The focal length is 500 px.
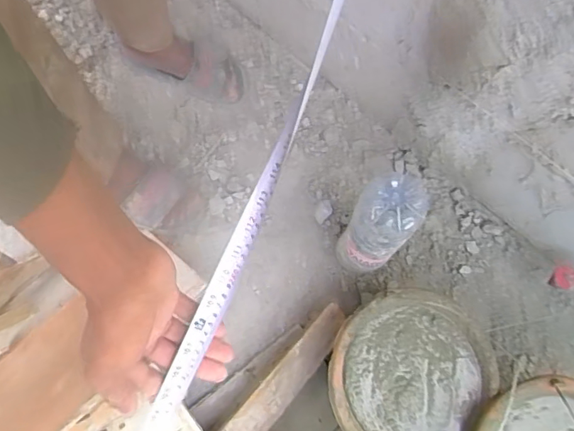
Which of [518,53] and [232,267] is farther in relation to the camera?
[518,53]

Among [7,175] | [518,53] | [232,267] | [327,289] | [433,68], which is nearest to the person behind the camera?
[7,175]

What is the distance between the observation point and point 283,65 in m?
1.063

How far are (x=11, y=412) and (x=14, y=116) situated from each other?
24.40 inches

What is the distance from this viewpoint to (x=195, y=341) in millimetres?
444

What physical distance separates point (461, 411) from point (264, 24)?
0.809 metres

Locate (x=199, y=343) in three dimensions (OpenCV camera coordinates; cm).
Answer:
(-7.7, 11.2, 44.5)

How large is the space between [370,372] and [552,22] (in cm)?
53.8

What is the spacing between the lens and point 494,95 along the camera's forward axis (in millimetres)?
739

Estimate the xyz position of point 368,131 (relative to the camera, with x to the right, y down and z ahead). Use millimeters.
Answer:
(165, -171, 1030)

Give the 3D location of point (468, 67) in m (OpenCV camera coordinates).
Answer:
(0.260, -0.215, 0.736)

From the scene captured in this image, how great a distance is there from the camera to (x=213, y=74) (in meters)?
1.029

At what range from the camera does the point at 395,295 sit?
2.629 ft

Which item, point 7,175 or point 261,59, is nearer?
point 7,175

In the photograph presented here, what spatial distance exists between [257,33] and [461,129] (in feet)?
1.599

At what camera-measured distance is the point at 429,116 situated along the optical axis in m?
0.877

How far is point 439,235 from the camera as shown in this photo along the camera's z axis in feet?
3.249

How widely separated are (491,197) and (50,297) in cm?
80.4

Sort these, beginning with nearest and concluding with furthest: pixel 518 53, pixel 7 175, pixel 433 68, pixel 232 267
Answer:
pixel 7 175, pixel 232 267, pixel 518 53, pixel 433 68

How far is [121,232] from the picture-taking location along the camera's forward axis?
14.30 inches

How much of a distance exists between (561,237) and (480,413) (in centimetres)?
34.2

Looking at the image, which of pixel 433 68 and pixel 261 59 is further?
pixel 261 59

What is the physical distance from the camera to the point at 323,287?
0.963 meters
